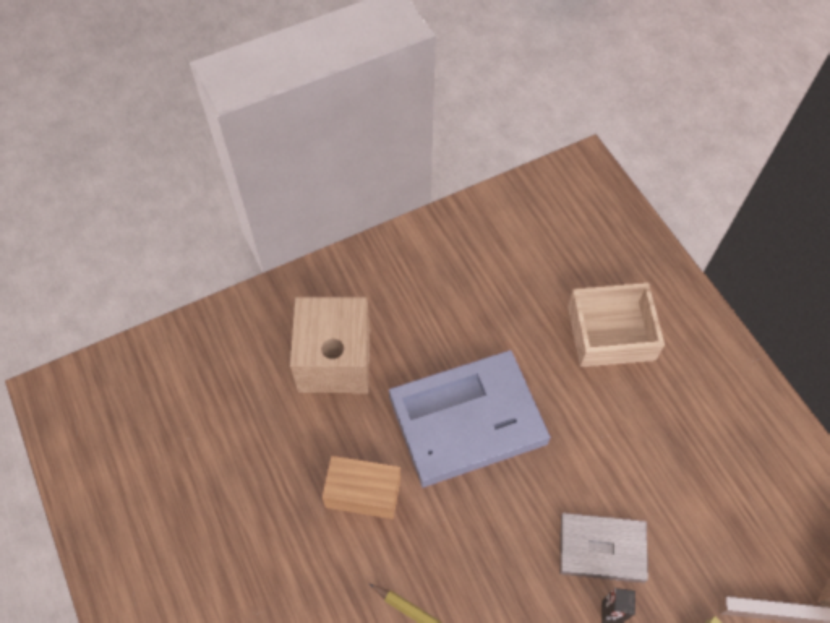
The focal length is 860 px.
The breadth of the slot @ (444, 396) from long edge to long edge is 22 millimeters.
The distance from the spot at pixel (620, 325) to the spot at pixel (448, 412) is 183 millimeters.
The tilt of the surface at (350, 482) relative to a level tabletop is 0 deg.
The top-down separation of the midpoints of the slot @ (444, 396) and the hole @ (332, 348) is 96 millimeters.
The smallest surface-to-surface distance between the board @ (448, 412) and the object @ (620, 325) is 56 millimeters.
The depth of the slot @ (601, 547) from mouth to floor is 6 millimeters.
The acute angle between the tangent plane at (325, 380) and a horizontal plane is 90 deg.
